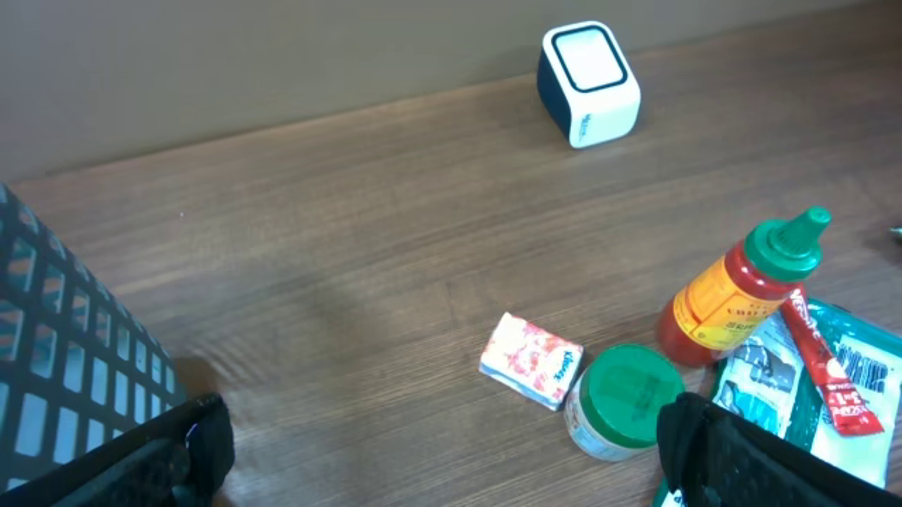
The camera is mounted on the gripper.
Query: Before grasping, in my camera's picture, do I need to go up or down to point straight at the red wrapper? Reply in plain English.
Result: Shift down, then it points at the red wrapper.
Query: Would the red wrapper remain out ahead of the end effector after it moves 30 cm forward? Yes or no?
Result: no
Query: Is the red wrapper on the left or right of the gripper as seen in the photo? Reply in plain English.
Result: Easy: right.
